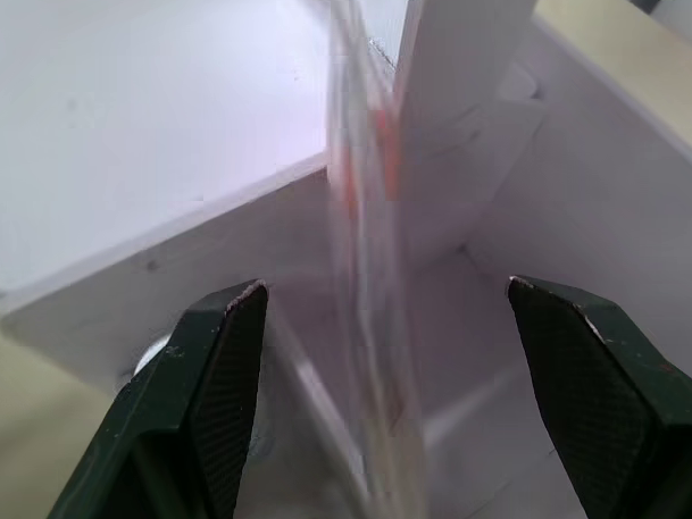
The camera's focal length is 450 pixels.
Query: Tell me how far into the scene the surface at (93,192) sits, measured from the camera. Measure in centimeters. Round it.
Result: The surface at (93,192) sits about 12 cm away.
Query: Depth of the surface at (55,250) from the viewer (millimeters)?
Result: The camera is 108 mm from the surface at (55,250).
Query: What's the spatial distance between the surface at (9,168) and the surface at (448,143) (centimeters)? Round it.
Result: My estimate is 12 cm.
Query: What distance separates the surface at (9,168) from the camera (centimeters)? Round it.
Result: Somewhere near 12 cm.
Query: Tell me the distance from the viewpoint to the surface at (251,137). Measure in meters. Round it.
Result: I'd estimate 0.13 m.
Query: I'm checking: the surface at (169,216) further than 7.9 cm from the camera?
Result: yes
